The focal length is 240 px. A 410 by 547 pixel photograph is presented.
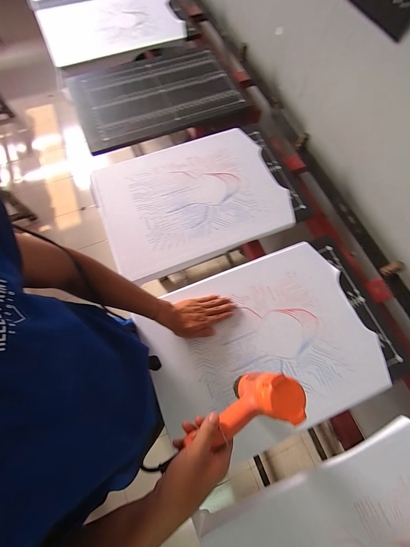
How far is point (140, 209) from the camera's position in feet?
2.366

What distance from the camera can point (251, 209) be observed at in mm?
725

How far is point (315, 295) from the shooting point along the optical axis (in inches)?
24.60

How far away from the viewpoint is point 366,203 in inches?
31.24

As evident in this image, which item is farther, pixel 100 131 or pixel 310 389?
pixel 100 131

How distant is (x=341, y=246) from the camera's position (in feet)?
2.267

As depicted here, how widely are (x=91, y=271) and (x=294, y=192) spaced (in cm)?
64.2

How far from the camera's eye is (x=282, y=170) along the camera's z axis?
794mm

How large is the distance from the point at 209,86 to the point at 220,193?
54.0cm

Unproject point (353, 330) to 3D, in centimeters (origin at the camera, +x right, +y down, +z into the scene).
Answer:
(37.6, 14.5, 59.9)

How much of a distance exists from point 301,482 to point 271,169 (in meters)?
0.839

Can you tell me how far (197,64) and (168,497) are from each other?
1366mm

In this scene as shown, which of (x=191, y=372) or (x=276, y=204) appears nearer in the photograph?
(x=191, y=372)

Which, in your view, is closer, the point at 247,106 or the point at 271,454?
the point at 247,106

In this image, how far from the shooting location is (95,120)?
0.859m

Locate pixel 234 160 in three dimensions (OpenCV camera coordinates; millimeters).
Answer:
(100, -378, 790)

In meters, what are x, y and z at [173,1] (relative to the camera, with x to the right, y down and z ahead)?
(-0.168, -1.459, 1.270)

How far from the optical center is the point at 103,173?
771 mm

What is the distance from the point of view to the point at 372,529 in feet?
1.541

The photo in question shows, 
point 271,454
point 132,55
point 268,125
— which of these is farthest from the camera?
point 271,454

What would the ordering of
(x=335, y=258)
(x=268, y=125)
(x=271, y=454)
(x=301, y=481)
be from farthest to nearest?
1. (x=271, y=454)
2. (x=268, y=125)
3. (x=335, y=258)
4. (x=301, y=481)

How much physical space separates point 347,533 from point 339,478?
9.4 cm

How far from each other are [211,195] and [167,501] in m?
0.691
